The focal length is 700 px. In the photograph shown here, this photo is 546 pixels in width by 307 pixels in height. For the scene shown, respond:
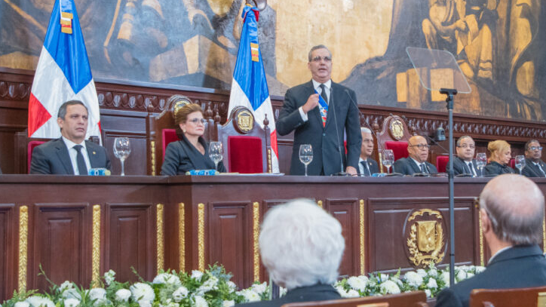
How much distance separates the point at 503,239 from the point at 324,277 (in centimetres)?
69

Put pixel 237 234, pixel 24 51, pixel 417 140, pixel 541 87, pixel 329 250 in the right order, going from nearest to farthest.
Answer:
1. pixel 329 250
2. pixel 237 234
3. pixel 24 51
4. pixel 417 140
5. pixel 541 87

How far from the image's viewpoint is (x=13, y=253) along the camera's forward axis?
3.69 m

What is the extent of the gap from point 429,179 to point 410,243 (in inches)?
20.5

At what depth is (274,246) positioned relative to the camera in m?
1.92

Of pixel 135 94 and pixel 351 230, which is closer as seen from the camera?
pixel 351 230

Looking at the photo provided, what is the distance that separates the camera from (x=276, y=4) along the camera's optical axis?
329 inches

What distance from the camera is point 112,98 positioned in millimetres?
6836

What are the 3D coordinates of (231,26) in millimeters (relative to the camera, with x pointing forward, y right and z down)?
(7927, -464, -1439)

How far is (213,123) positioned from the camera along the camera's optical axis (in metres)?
6.48

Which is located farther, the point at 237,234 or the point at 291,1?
the point at 291,1

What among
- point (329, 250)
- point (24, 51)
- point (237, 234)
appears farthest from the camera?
point (24, 51)

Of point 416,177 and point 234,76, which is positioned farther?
point 234,76

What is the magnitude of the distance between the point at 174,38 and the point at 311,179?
3.33 meters

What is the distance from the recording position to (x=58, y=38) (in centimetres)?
618

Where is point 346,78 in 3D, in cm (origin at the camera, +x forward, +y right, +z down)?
(894, 94, -96)

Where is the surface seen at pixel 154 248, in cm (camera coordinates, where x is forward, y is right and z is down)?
(429, -72, 58)

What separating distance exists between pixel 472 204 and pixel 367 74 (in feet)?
12.5

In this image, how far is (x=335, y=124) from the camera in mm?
5689

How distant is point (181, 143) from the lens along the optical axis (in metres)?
5.43

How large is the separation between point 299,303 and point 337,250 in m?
0.25

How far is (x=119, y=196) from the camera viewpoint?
164 inches

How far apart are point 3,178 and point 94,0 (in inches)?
139
